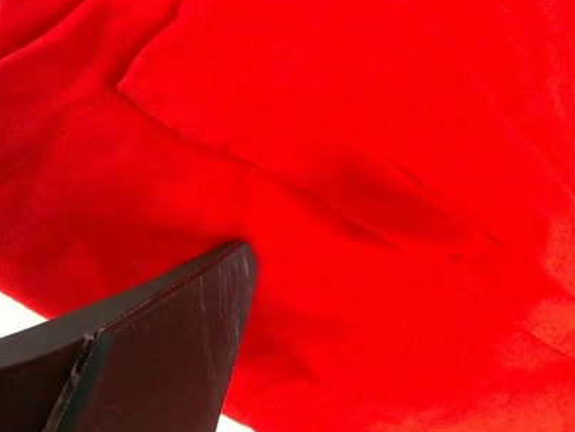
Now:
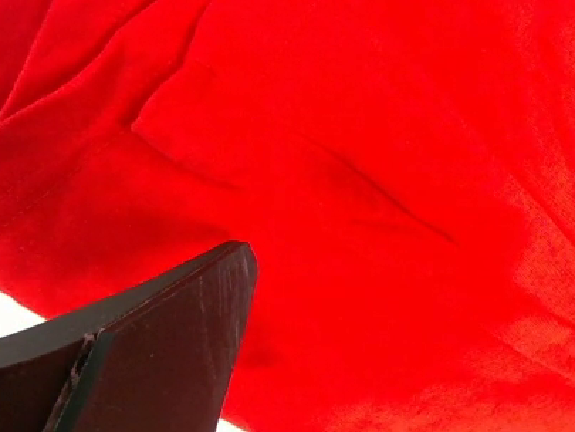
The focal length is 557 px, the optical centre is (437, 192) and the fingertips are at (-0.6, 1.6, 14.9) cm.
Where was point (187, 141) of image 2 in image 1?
[182, 104]
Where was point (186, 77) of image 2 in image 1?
[181, 30]
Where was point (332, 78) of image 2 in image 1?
[345, 38]
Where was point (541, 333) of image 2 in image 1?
[561, 318]
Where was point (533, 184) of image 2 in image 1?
[555, 158]
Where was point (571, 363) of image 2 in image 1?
out of view
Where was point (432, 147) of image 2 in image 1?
[451, 118]
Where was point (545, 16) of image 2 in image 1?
out of view
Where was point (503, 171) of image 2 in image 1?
[525, 146]
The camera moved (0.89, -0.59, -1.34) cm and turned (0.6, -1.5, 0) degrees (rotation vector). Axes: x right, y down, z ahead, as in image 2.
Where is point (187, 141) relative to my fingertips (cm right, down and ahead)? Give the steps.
Same point in image 1: (182, 104)
Lens distortion: small
Without the rotation = (182, 104) rotated by (-0.6, 1.5, 0) degrees = (200, 111)
Shift in y = 111 - 141 = -30 px
Pixels from centre = 111 - 192 = -81 px
Depth = (focal length * move down - pixels from centre * move ahead) / shift = (557 * (-0.59) - (-81) * (-1.34)) / (-30) = (-328.63 - 108.54) / (-30) = -437.17 / (-30) = 14.6 cm
Right of the camera = (x - centre x) * depth / focal length = (187 - 437) * 14.6 / 557 = -6.6 cm
Down from the camera = (y - centre y) * depth / focal length = (141 - 192) * 14.6 / 557 = -1.3 cm
Offset = (right, down, depth) - fingertips = (-6.6, -1.3, 14.6) - (-0.6, 1.6, 14.9) = (-6.0, -2.9, -0.3) cm
Would closing now pinch that exact spot? no
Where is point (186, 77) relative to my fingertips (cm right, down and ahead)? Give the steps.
Same point in image 1: (181, 30)
Lens distortion: small
Without the rotation = (181, 30) rotated by (-0.6, 1.5, 0) degrees = (199, 38)
Shift in y = 38 - 77 = -39 px
Pixels from centre = 38 - 192 = -154 px
Depth = (focal length * move down - pixels from centre * move ahead) / shift = (557 * (-0.59) - (-154) * (-1.34)) / (-39) = (-328.63 - 206.36) / (-39) = -534.99 / (-39) = 13.7 cm
Right of the camera = (x - centre x) * depth / focal length = (186 - 437) * 13.7 / 557 = -6.2 cm
Down from the camera = (y - centre y) * depth / focal length = (77 - 192) * 13.7 / 557 = -2.8 cm
Offset = (right, down, depth) - fingertips = (-6.2, -2.8, 13.7) - (-0.6, 1.6, 14.9) = (-5.6, -4.4, -1.2) cm
Would closing now pinch that exact spot? no
